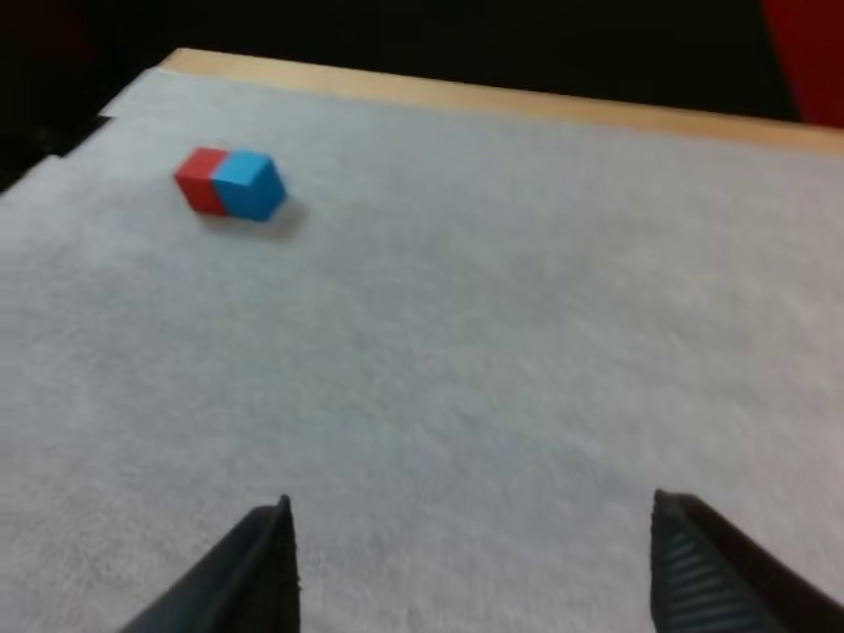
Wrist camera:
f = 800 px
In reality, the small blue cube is 5 centimeters wide.
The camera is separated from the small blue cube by 65 centimeters.
